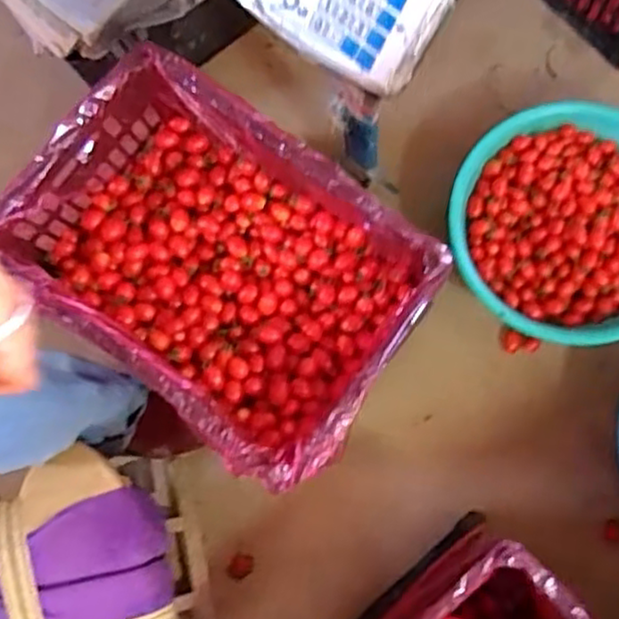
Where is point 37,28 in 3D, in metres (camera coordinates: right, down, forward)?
(-0.402, -0.421, 1.067)

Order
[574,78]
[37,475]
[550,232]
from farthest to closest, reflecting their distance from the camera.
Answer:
[574,78], [550,232], [37,475]

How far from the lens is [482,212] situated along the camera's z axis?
3.678 ft

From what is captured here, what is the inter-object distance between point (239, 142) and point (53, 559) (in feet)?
1.99

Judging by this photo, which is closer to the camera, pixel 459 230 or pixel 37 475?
pixel 37 475

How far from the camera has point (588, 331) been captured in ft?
3.44

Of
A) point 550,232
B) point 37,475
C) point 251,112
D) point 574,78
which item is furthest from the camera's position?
point 574,78

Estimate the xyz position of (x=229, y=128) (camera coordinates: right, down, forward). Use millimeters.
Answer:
(-104, -244, 946)

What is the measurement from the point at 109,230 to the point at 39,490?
35.9cm

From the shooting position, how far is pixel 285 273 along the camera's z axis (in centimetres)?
100.4

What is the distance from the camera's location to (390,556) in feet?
3.79

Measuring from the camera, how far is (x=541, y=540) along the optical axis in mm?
1118

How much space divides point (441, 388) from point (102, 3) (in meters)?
0.79

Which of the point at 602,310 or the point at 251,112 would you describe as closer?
the point at 251,112

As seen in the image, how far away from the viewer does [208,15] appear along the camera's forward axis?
1.24 meters

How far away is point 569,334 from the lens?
105.2 cm

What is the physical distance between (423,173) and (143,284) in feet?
1.90

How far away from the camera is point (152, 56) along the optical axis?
90.9cm

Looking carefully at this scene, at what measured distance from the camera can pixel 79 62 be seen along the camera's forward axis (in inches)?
43.46

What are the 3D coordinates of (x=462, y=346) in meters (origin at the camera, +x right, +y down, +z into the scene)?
(0.263, 0.061, 1.189)

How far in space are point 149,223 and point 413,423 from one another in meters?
0.54

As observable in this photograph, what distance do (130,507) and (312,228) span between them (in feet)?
1.47

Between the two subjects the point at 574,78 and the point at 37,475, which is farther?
the point at 574,78
